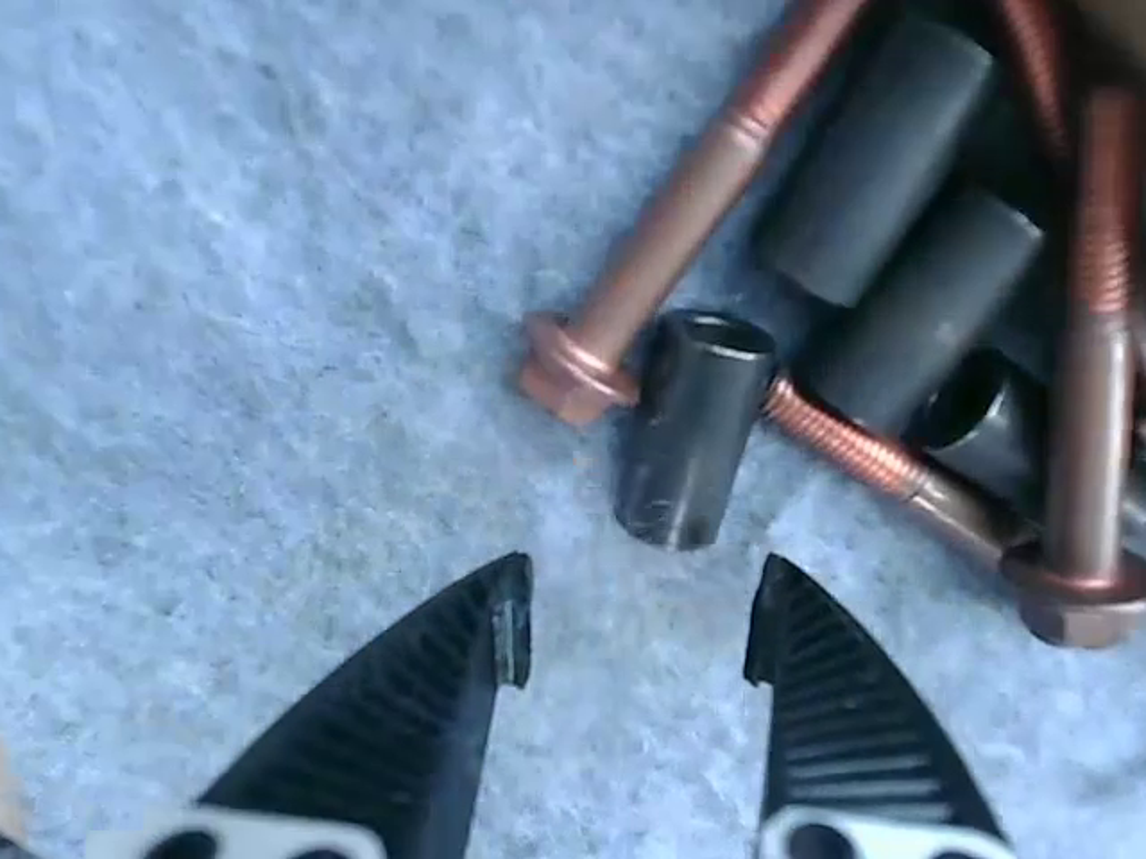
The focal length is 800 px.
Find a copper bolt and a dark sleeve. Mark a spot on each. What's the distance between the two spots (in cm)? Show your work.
Copper bolt: at (708, 206), depth ≈ 11.2 cm
Dark sleeve: at (695, 430), depth ≈ 12.0 cm
Difference in the image plane ≈ 3.1 cm
Depth difference = 12.0 - 11.2 = 0.8 cm
Total distance = sqrt(difference in the image plane^2 + depth difference^2) = sqrt(3.1^2 + 0.8^2) = 3.2 cm
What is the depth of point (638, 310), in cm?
11.7
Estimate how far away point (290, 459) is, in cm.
14.0
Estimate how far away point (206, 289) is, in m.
0.128
